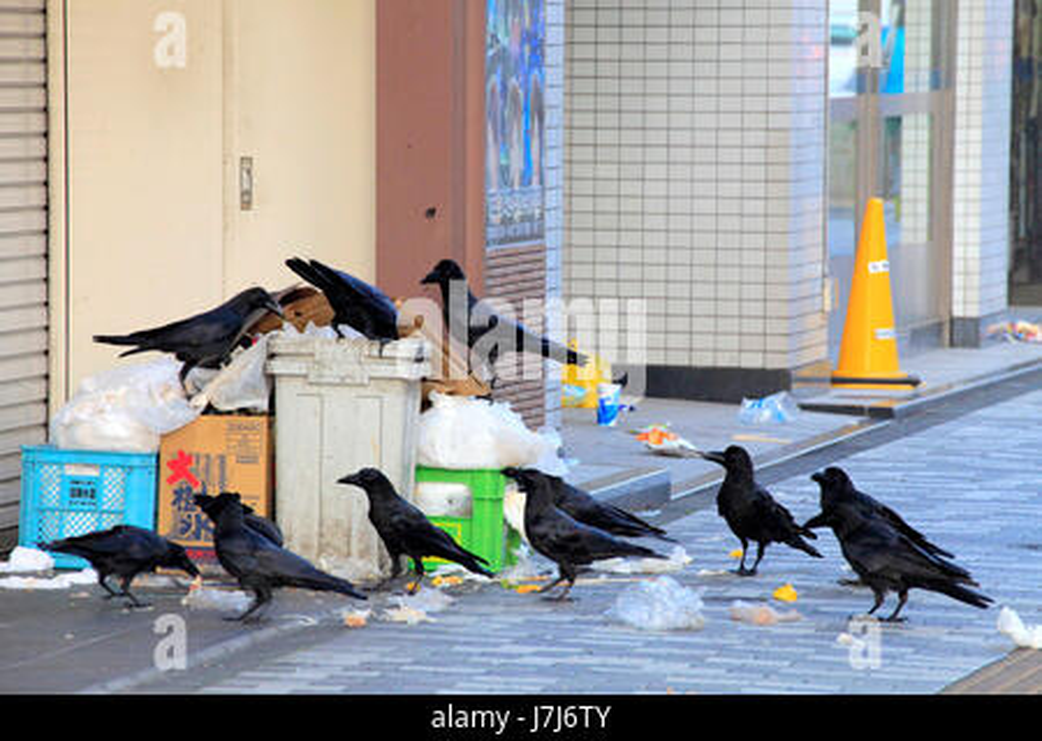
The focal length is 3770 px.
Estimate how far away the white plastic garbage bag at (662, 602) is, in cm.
1405.8
